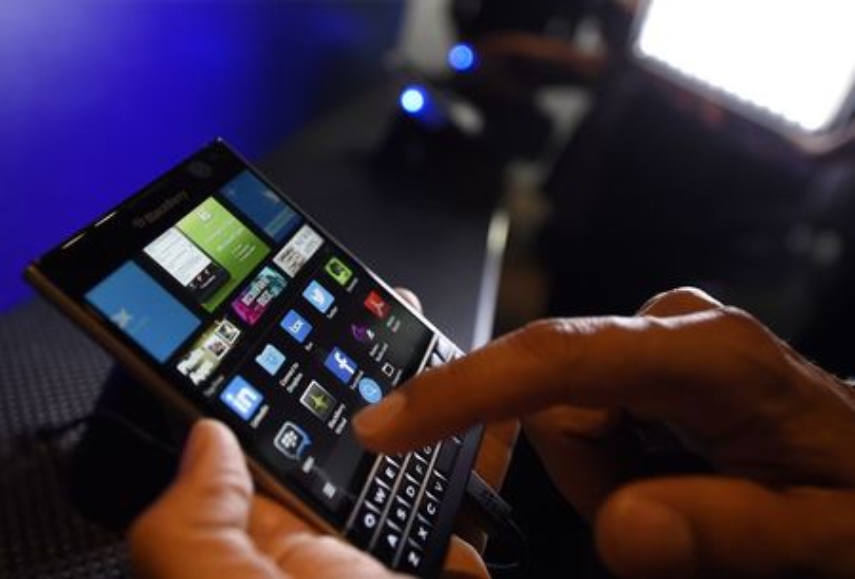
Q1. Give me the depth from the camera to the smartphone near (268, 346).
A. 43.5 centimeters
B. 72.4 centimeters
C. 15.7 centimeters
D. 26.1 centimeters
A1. D. 26.1 centimeters

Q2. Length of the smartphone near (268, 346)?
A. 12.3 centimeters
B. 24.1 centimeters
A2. A. 12.3 centimeters

